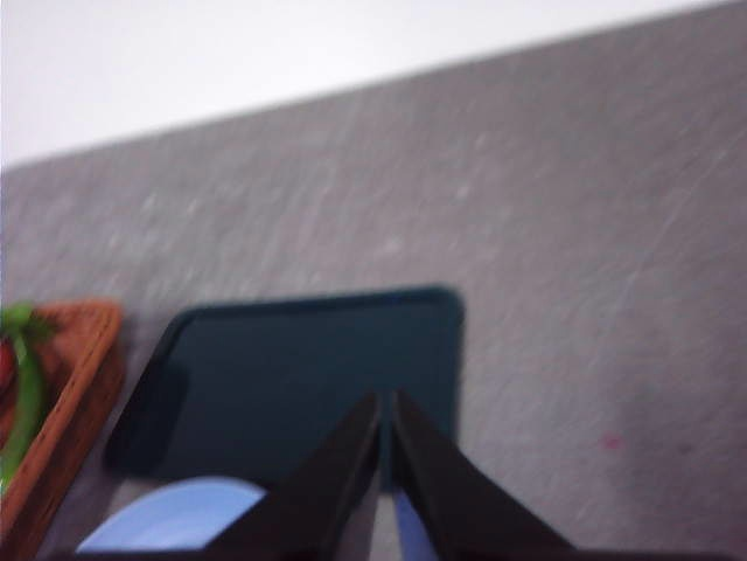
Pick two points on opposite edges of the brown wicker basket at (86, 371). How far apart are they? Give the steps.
Actual size ≈ 17.6 cm
Opposite edges: (45, 532), (88, 300)
Apparent size = √((88 - 45)² + (532 - 300)²) = 236 px
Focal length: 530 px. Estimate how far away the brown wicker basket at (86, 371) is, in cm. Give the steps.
Distance = focal length · actual size / apparent size = 530 · 17.6 / 236 = 39.5 cm
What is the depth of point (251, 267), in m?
0.512
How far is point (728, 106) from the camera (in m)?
0.464
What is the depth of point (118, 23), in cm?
71.5
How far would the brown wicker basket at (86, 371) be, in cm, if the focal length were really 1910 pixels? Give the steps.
Distance = focal length · actual size / apparent size = 1910 · 17.6 / 236 = 142.4 cm
